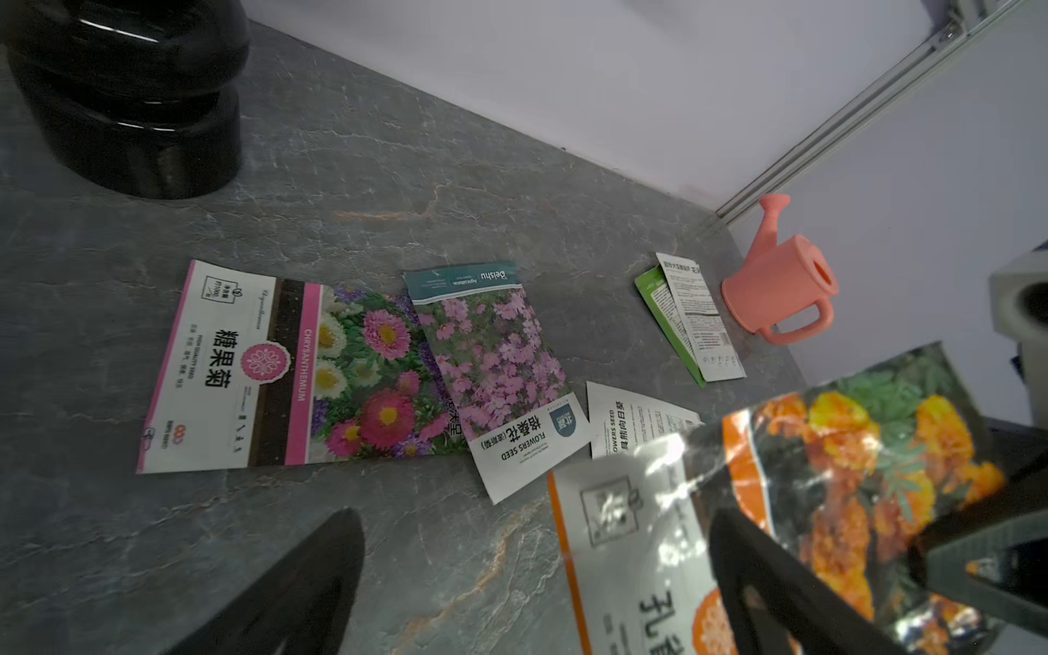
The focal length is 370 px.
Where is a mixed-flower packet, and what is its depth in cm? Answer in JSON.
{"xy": [284, 368], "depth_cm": 22.2}
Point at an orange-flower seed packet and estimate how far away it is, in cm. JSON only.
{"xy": [793, 482], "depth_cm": 11.6}
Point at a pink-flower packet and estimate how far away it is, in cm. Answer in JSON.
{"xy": [493, 363], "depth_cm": 30.1}
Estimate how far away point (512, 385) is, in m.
0.300
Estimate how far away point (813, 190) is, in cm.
67.4
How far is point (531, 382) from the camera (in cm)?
31.1
